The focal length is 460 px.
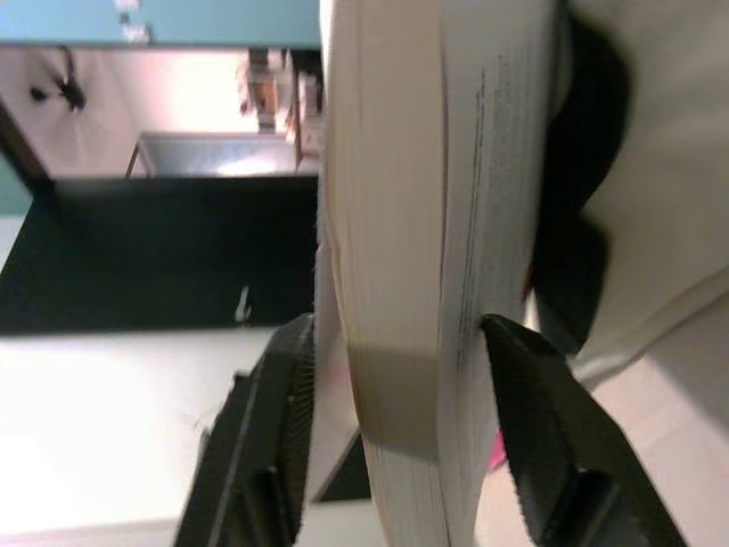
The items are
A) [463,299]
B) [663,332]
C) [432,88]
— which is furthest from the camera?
[663,332]

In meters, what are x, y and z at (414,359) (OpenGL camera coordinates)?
(0.008, -0.016, -0.086)

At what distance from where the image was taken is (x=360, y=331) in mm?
82

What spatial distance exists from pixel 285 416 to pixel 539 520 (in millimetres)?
44

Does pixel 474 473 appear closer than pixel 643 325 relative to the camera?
Yes

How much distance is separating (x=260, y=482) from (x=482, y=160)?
65 millimetres

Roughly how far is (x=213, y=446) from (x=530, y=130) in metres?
0.109

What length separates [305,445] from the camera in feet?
0.269

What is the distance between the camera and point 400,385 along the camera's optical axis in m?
0.088

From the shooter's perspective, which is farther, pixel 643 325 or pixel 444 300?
pixel 643 325

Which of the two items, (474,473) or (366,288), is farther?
(474,473)

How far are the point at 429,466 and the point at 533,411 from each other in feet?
0.102

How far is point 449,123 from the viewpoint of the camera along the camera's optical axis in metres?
0.072

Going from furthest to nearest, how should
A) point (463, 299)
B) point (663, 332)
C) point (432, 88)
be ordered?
point (663, 332)
point (463, 299)
point (432, 88)

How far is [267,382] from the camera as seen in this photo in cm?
7.7

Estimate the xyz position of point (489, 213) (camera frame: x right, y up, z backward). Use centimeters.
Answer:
(2.5, 1.2, -9.6)

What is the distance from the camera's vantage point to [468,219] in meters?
0.085

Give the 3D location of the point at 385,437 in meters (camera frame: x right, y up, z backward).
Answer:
(0.003, -0.032, -0.093)

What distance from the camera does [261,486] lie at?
0.215 ft

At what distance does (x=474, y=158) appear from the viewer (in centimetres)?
8.2

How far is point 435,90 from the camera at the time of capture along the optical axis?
0.068 m

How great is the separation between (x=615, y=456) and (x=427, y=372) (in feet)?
0.107

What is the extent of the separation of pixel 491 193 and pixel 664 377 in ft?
0.353
